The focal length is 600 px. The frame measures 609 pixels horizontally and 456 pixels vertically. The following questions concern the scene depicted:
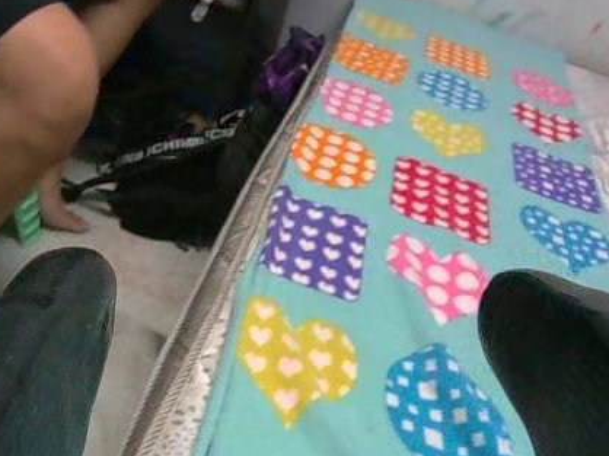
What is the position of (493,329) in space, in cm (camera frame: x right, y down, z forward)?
(3.2, 1.8, 10.4)

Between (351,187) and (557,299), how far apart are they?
687 mm

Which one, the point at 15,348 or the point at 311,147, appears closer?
the point at 15,348

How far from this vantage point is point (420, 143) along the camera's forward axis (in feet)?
2.99

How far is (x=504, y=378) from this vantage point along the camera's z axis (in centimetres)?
10.0

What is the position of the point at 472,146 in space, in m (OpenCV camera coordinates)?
(0.262, -0.127, 0.952)

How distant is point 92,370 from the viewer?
0.284 ft

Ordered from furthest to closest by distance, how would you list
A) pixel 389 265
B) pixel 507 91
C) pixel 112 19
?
1. pixel 507 91
2. pixel 112 19
3. pixel 389 265

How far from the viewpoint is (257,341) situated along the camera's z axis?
1.739 ft

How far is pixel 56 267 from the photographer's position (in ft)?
0.28

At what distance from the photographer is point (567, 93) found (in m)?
1.25

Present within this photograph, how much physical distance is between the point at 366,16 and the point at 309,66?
175 mm

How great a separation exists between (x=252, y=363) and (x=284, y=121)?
0.49 metres

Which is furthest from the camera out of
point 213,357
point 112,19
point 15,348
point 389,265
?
point 112,19

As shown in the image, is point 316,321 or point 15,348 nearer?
point 15,348

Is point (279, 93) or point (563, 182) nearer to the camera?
point (563, 182)

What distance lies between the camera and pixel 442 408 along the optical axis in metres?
0.54

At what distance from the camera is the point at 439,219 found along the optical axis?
0.77 metres

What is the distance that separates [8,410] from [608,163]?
1.15 m

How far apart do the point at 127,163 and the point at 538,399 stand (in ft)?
3.92

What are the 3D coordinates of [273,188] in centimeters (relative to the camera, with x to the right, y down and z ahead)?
(-3.9, -4.7, 71.8)

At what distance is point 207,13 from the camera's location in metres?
1.16

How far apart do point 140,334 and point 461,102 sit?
2.273 feet
